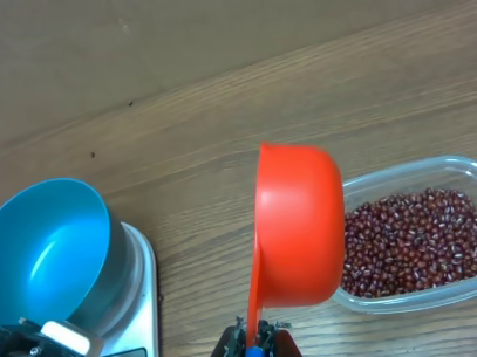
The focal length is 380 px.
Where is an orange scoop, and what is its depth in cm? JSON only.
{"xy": [298, 261], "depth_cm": 9.3}
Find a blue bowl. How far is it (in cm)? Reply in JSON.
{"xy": [45, 262], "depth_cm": 42.6}
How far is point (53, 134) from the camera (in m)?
0.60
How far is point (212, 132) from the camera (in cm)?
50.9
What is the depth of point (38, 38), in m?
0.47
